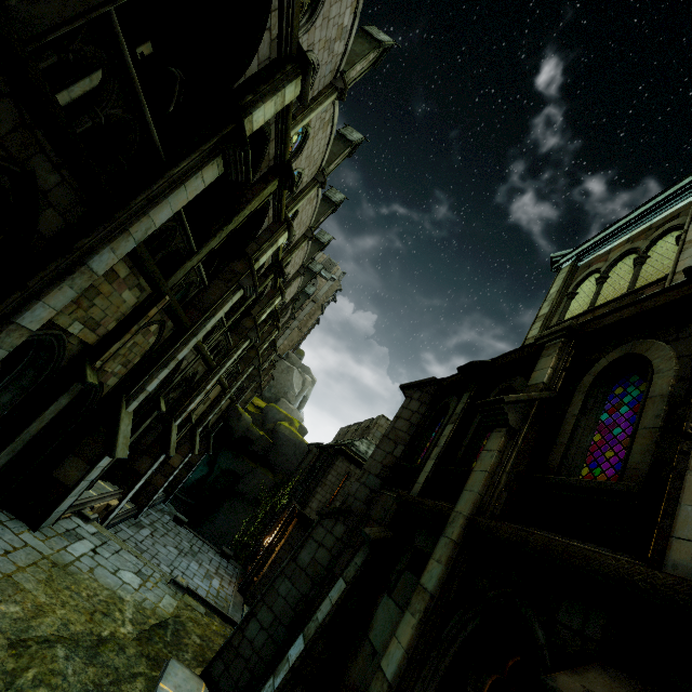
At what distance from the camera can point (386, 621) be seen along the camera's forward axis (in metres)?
5.11

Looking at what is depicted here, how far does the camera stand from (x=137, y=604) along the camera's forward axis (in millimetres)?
9211

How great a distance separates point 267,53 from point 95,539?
14081 mm

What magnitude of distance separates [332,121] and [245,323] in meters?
12.1

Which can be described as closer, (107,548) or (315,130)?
(107,548)

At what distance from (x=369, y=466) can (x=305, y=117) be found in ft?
49.0

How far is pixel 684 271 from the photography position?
3.84 m

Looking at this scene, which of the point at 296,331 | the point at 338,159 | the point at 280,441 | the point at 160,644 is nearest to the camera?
the point at 160,644

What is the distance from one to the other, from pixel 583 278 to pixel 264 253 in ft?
34.1

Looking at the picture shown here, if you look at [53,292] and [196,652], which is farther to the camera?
[196,652]

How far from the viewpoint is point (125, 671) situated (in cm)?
691

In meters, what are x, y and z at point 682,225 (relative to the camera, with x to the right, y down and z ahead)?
(7.08, -2.54, 7.28)

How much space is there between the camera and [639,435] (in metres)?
3.68

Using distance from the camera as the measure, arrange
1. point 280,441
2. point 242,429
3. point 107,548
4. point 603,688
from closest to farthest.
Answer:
point 603,688
point 107,548
point 242,429
point 280,441

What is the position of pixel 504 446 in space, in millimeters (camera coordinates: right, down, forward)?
(2275, 1436, 4969)

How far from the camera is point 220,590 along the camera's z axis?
61.1 feet

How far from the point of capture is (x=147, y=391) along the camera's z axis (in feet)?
36.4

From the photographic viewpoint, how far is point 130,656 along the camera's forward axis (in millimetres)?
7309

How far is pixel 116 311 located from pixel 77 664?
6830 millimetres

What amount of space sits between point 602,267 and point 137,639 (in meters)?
14.5

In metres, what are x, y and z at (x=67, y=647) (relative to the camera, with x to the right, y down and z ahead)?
(-5.25, 5.68, 6.52)

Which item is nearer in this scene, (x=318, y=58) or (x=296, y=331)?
(x=318, y=58)

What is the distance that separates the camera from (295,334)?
47469 millimetres
